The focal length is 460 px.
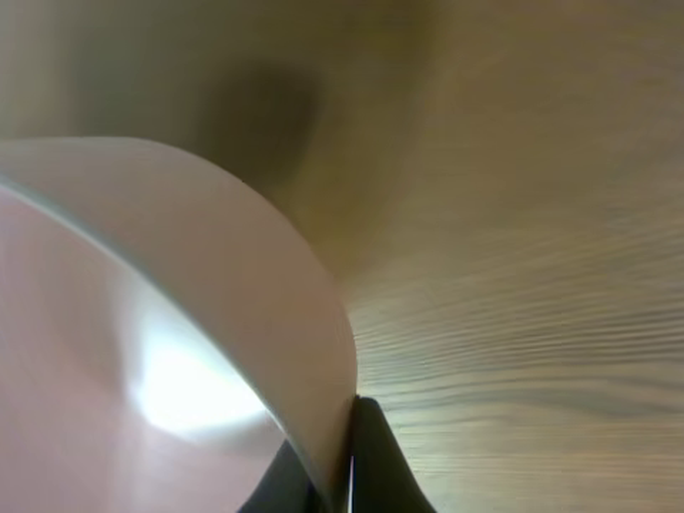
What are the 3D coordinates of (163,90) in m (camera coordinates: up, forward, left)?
(0.092, 0.252, 0.099)

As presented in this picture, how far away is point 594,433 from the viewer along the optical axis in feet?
0.613

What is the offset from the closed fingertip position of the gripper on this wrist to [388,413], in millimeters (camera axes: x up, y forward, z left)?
(-50, 154, -28)

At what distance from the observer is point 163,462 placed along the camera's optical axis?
5.46 inches

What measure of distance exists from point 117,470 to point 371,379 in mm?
138

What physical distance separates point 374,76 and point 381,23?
0.019m

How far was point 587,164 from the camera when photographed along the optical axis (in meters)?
0.152

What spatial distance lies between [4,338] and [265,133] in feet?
0.461

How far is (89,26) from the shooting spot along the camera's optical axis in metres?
0.268

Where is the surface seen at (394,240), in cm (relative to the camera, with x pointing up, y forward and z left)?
(0.7, 20.5, -2.3)

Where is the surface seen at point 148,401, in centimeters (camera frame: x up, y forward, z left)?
(-4.5, 14.2, 6.0)

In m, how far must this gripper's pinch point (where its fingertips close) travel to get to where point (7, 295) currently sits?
0.095

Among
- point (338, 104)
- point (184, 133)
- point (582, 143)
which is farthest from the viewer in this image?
point (184, 133)

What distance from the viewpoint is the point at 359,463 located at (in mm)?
68

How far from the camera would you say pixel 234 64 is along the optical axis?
0.218 m

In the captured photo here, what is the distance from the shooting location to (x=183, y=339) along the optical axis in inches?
5.47

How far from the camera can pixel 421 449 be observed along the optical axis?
246 mm

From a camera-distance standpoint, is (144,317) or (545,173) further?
(545,173)

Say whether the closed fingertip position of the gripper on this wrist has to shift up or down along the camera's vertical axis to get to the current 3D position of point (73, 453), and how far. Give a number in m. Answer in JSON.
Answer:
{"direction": "down", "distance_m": 0.023}

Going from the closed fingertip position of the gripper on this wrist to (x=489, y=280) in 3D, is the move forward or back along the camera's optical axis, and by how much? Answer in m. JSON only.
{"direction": "forward", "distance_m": 0.092}

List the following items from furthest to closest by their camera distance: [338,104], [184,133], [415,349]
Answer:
[184,133]
[415,349]
[338,104]

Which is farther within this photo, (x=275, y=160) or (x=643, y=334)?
(x=275, y=160)

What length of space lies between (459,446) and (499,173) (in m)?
0.138

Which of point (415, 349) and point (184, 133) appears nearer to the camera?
point (415, 349)

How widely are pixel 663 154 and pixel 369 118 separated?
10.2 centimetres

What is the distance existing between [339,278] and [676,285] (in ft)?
0.446

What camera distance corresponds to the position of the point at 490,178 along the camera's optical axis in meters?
0.172
